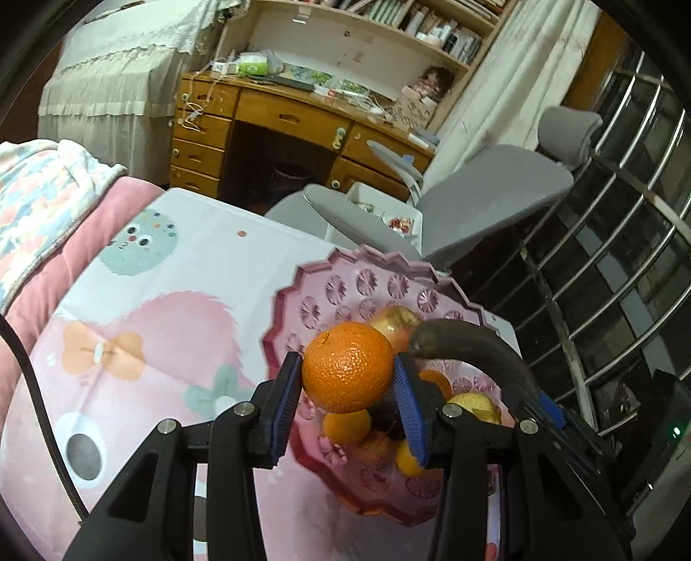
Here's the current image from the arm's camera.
[request] Say which is nearer to the lens: pixel (156, 134) or pixel (159, 228).
[reply] Pixel (159, 228).
[request] Okay, pixel (511, 217) versus pixel (383, 179): which one's closer to the camera?
[reply] Pixel (511, 217).
[request] Report the depth value at pixel (381, 233).
[reply] About 0.428 m.
